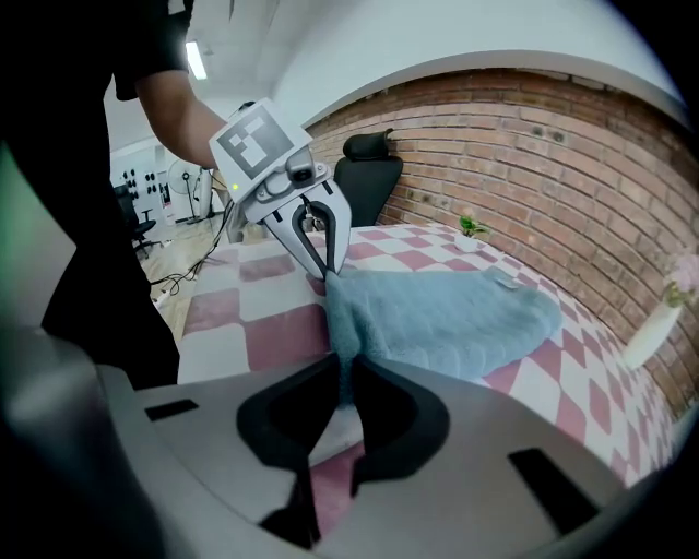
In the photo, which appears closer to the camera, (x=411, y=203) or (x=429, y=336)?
(x=429, y=336)

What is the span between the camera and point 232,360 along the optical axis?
0.12 meters

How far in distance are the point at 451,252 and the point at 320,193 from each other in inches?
14.18

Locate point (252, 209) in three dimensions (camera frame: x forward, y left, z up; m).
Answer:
(0.157, 0.105, 0.072)

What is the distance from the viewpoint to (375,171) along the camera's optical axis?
74.8 cm

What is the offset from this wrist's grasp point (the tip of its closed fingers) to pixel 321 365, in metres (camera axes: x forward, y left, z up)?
(-0.015, 0.010, -0.001)

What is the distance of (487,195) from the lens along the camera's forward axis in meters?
0.46

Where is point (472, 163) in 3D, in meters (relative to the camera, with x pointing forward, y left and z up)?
(0.469, -0.465, 0.428)

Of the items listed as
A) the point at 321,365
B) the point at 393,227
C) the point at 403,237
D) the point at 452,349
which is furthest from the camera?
the point at 393,227

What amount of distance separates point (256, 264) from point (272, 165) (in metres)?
0.17

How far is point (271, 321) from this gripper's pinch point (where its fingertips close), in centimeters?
9.2

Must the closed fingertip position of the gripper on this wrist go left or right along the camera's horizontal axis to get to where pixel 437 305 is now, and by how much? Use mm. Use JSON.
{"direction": "right", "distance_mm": 115}

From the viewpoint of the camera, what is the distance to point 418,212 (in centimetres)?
74.2

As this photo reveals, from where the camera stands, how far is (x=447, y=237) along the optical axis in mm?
491

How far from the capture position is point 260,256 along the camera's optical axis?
10.69 inches

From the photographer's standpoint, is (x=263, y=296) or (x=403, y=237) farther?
(x=403, y=237)

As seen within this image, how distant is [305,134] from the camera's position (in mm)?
123

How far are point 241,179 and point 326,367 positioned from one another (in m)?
0.17

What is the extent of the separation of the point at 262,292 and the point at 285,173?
0.466ft

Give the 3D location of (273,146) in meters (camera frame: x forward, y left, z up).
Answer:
(0.119, 0.069, 0.117)

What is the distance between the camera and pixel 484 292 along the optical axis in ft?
0.70

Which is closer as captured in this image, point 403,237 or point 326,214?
point 326,214

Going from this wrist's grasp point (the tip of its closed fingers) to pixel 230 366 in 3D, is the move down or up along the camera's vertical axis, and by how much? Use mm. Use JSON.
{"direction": "down", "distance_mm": 24}

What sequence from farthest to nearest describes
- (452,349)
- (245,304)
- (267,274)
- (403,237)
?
(403,237) > (267,274) > (245,304) > (452,349)

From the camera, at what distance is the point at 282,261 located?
0.864ft

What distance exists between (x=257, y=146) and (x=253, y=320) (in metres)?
0.17

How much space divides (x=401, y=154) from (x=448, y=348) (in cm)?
93.1
